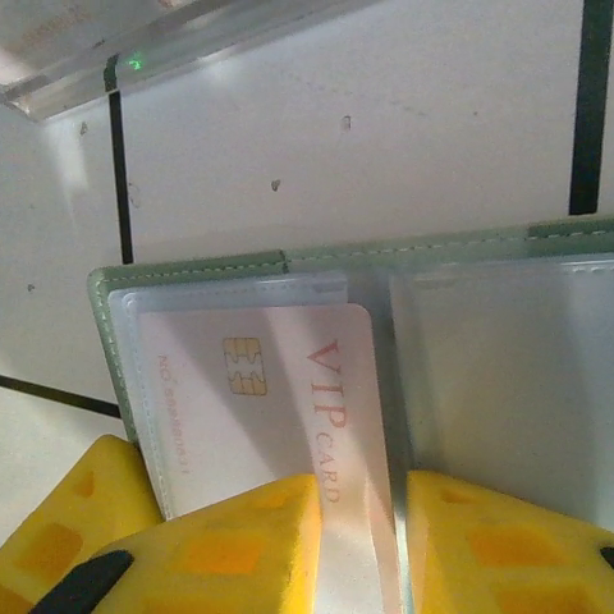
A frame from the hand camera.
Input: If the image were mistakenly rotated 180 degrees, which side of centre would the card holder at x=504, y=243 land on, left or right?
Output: left
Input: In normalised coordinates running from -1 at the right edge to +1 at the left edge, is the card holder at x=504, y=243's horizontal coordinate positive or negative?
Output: negative
